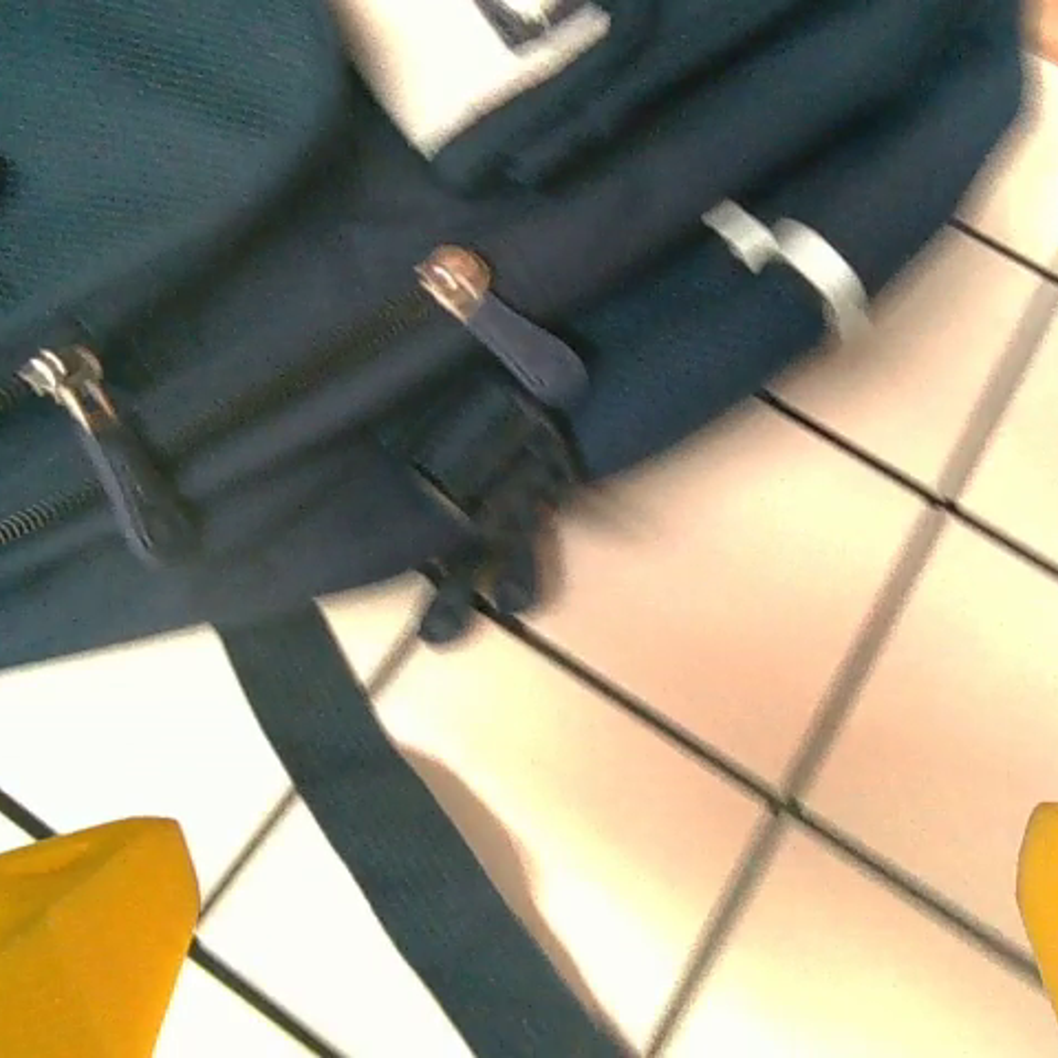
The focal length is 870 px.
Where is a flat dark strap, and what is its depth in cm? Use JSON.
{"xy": [364, 816], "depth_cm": 20.0}
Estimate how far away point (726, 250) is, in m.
0.215
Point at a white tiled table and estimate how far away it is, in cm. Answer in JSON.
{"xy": [940, 662], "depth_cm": 23.1}
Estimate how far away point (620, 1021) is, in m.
0.192
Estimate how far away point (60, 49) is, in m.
0.175
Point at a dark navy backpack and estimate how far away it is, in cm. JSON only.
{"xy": [166, 131], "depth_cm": 16.6}
